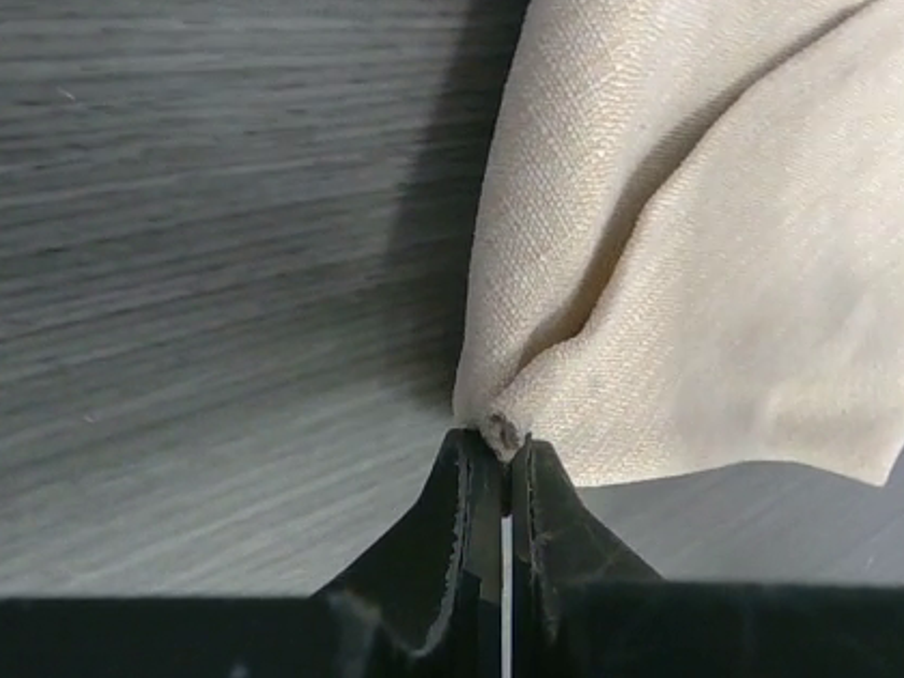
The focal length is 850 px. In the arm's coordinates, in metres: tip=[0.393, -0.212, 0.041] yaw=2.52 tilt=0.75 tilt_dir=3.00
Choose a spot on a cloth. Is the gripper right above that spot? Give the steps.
Cloth: pixel (780, 209)
Spot straight below the gripper: (421, 383)
Error right in the image ~ 0.097 m
Error up in the image ~ 0.014 m
Image right, in the arm's axes = (cos(yaw), sin(yaw)) = (cos(2.52), sin(2.52)) = (-0.813, 0.582)
Image up, in the arm's axes = (-sin(yaw), cos(yaw)) = (-0.582, -0.813)
Move = error right * image right + error up * image up = 0.097 * (-0.813, 0.582) + 0.014 * (-0.582, -0.813) = (-0.087, 0.045) m
Target = tip + move = (0.393, -0.212) + (-0.087, 0.045) = (0.306, -0.167) m
Length of the move = sqrt((-0.087)**2 + 0.045**2) = 0.098 m
Lined up (within 0.02 m)? 0.098 >= 0.02, so no
